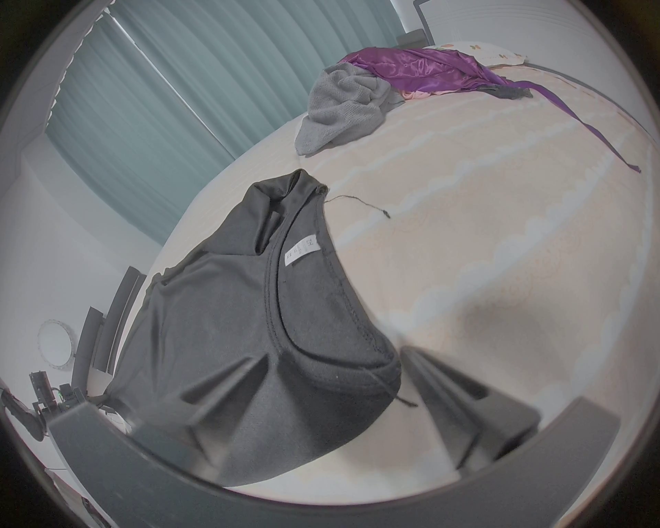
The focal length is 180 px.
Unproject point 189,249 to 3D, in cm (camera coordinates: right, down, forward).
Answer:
(-33.4, -3.5, 35.6)

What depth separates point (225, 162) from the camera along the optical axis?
1292 millimetres

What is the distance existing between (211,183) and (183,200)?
84.4 cm

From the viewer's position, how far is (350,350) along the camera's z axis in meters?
0.090

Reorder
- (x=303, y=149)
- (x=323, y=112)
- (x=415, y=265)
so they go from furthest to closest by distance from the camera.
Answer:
1. (x=303, y=149)
2. (x=323, y=112)
3. (x=415, y=265)

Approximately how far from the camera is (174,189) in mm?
1337

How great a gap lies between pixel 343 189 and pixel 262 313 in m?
0.139

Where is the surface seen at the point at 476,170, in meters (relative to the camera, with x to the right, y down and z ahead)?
(0.122, -0.078, 0.110)

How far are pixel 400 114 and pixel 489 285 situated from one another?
0.309 meters

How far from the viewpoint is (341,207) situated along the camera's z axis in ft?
0.523

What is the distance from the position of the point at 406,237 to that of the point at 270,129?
1.584 metres

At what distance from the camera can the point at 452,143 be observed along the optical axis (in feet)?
0.456

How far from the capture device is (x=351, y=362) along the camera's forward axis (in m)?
0.086

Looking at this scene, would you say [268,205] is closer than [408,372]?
No

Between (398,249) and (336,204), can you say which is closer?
(398,249)

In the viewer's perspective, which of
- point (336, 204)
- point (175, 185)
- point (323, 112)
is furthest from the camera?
point (175, 185)

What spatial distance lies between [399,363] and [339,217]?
120 mm

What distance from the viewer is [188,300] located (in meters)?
0.205

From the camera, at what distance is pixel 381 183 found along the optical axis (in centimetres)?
15.2

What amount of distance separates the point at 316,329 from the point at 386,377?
0.050 meters

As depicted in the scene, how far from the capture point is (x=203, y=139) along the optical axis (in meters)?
1.087

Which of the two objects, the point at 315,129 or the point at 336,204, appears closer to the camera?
the point at 336,204

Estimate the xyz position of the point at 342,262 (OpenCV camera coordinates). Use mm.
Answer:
(9, -1, 126)
